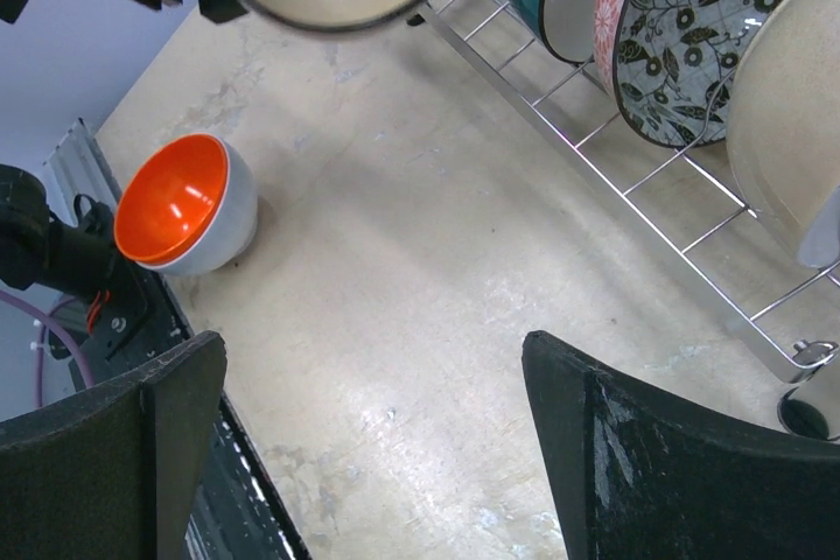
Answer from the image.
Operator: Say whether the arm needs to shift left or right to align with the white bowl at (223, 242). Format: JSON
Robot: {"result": "left"}
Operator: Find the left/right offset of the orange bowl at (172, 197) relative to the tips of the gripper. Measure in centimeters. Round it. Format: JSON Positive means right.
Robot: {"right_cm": -17}
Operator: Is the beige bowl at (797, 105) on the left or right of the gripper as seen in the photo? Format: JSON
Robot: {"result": "right"}
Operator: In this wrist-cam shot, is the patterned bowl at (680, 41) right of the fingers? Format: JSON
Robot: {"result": true}
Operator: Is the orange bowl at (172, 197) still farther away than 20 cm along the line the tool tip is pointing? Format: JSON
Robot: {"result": true}
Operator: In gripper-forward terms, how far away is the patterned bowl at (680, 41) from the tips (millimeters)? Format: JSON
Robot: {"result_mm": 159}
